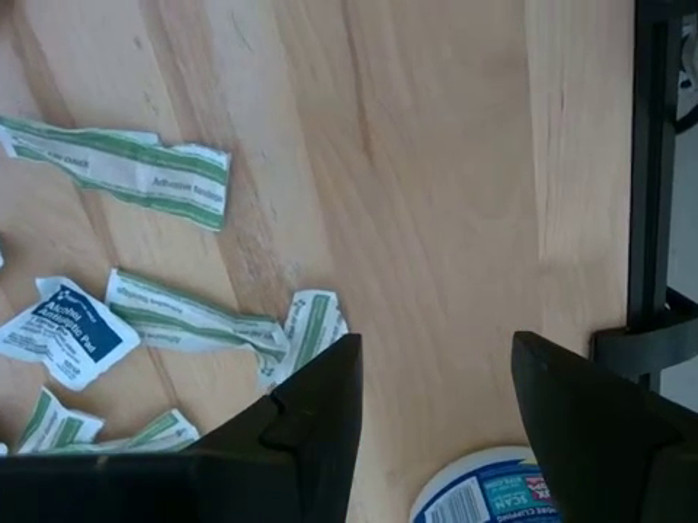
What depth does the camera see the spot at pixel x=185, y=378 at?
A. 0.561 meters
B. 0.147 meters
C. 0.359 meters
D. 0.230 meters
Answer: D
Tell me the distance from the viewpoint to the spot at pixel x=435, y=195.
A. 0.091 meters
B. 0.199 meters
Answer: B
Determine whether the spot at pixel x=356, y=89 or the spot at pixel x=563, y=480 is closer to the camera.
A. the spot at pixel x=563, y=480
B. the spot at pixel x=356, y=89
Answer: A
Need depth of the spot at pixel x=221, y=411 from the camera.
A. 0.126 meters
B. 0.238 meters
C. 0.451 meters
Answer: B
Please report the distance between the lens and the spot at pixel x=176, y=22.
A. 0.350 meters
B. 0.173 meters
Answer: B
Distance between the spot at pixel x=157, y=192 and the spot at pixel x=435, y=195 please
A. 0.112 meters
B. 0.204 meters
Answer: A
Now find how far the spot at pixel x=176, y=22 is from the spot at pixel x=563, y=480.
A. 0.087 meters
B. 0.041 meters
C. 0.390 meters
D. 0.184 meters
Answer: D
